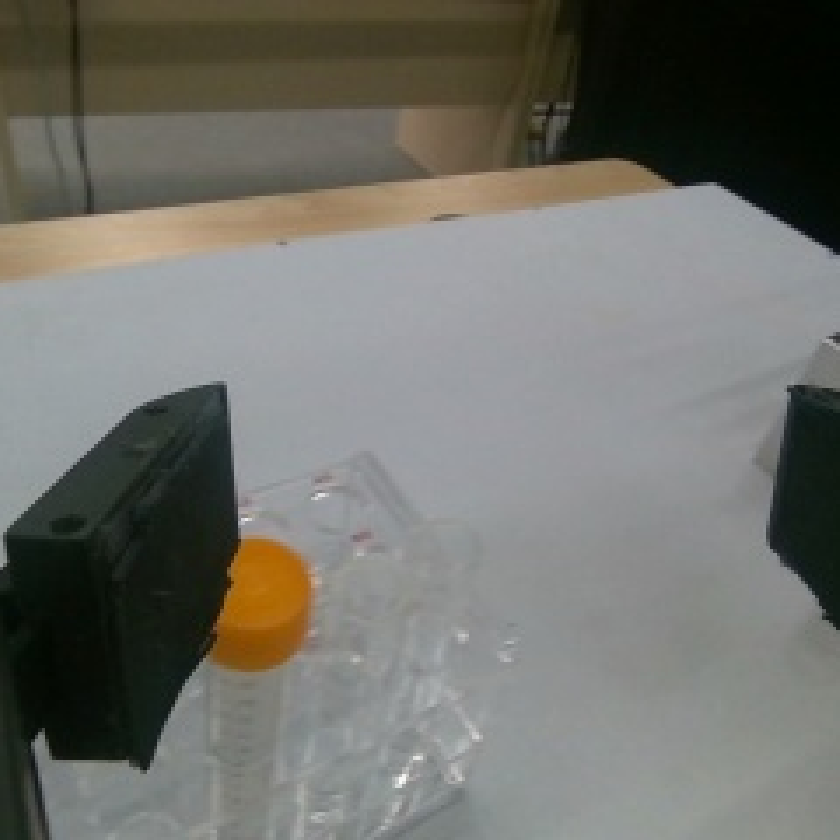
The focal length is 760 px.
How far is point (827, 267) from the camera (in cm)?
55.7
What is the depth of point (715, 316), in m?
0.476
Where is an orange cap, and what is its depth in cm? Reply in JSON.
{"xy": [264, 614], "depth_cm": 12.6}
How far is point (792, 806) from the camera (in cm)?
24.1
